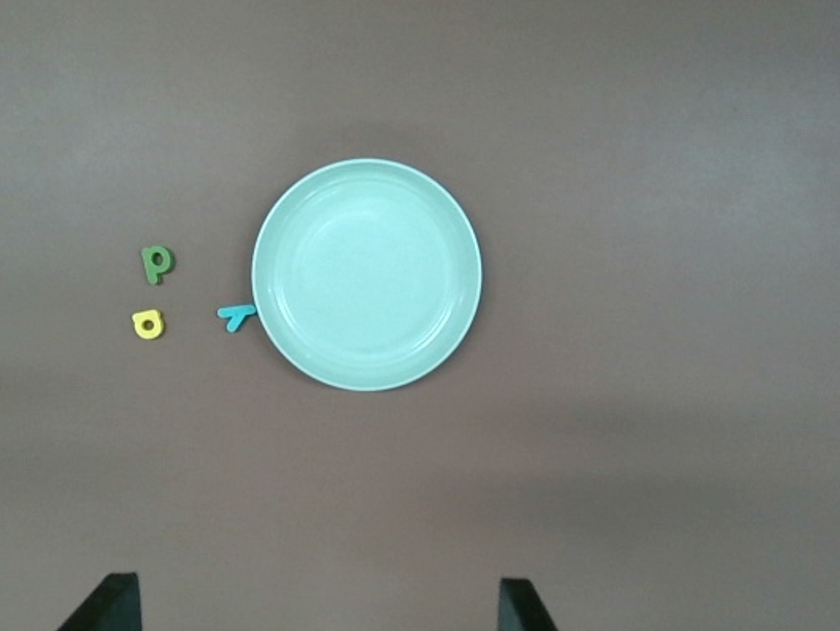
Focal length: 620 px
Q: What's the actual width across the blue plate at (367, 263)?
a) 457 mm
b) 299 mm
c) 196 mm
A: c) 196 mm
